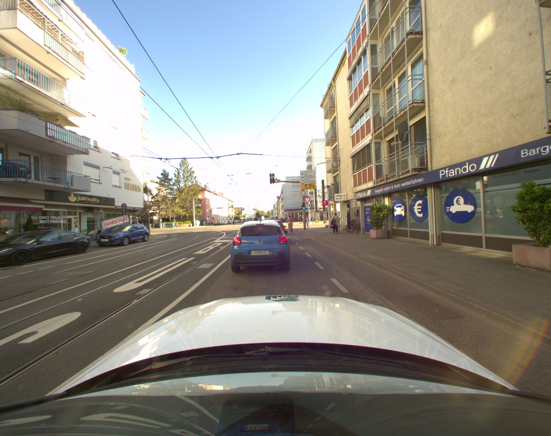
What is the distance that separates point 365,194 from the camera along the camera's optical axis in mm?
13072

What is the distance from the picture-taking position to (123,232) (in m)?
15.3

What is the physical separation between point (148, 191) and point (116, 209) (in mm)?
43049

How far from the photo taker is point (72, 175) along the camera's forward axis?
1413 centimetres

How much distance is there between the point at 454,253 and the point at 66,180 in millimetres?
23278

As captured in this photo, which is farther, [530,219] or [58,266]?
[58,266]

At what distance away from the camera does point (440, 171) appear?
7249 mm

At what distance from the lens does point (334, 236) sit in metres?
14.0

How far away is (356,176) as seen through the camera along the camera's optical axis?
13960 mm

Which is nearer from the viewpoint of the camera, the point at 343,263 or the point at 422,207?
the point at 343,263

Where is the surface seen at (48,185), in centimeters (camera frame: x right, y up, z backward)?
(-1409, 189, -1261)

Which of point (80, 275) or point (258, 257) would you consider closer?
point (258, 257)

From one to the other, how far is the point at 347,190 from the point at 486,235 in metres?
11.3

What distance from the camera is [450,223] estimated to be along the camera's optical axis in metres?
7.71

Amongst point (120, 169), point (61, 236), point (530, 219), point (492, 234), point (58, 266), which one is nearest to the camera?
point (530, 219)

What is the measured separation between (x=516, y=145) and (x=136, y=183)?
28.5 m

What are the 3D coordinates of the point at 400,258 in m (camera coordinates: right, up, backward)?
(3.80, -1.29, -6.45)

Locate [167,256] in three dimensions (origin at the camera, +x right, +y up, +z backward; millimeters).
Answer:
(-4904, -1718, -9048)

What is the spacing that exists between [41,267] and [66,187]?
836cm

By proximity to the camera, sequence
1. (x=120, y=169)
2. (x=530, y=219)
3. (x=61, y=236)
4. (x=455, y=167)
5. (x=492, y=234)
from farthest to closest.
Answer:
(x=120, y=169)
(x=61, y=236)
(x=455, y=167)
(x=492, y=234)
(x=530, y=219)

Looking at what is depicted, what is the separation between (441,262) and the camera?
5577mm

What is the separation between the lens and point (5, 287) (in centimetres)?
530

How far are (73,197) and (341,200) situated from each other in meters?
21.5
